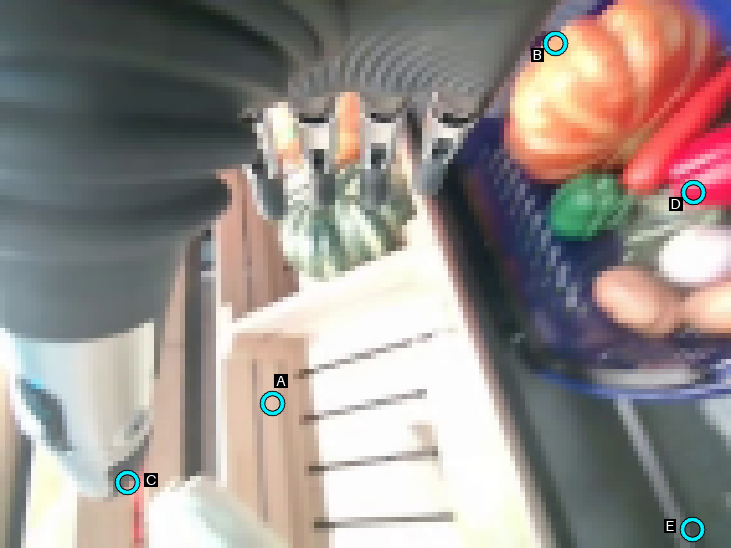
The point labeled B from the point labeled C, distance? 52.7 cm
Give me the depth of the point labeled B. 39.8 cm
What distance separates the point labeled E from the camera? 56.6 cm
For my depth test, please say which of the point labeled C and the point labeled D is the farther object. the point labeled D
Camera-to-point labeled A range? 58.9 cm
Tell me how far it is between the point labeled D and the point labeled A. 58.7 cm
